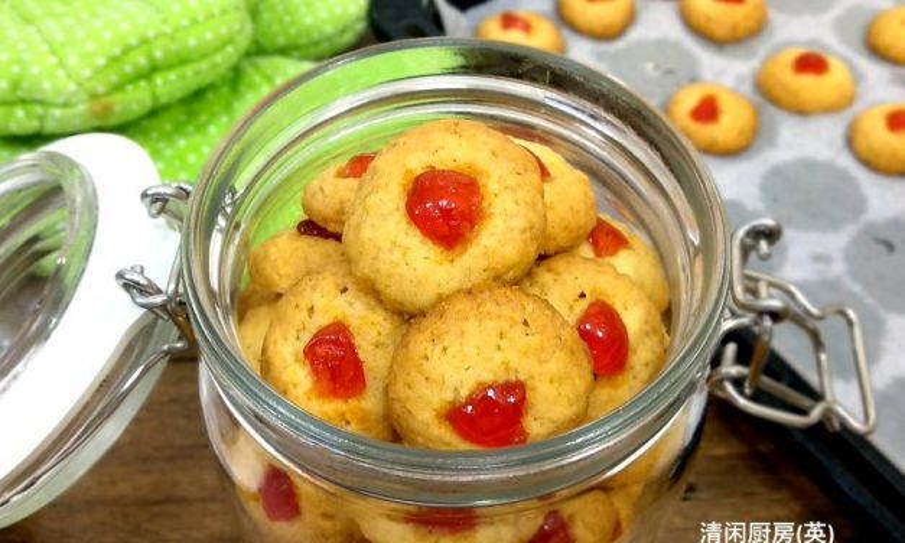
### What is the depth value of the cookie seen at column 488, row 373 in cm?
Roughly 29.4 cm.

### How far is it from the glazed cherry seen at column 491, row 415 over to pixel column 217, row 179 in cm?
Roughly 8.1 cm.

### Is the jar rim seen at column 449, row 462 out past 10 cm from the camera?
Yes.

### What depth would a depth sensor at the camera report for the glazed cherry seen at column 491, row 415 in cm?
Roughly 29.2 cm.

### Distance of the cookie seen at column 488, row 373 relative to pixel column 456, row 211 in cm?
Roughly 3.3 cm.

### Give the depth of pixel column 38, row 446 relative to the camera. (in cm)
Roughly 33.5 cm.

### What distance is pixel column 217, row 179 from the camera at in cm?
Roughly 32.7 cm.

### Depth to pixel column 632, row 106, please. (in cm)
Roughly 33.9 cm.

